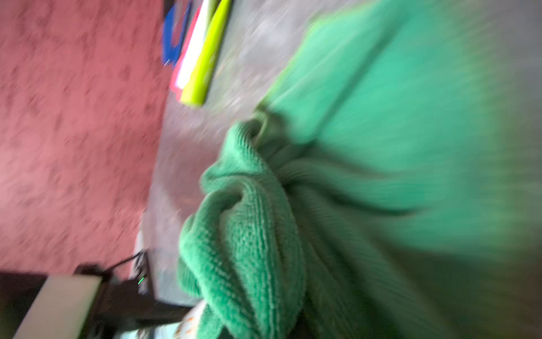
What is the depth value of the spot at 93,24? 20.3 inches.
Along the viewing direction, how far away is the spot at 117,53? 21.8 inches.
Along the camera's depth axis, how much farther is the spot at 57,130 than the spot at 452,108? 18.1 inches.
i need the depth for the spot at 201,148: 10.7 inches.
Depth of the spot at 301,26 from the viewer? 5.3 inches.
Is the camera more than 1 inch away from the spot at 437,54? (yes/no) Yes.
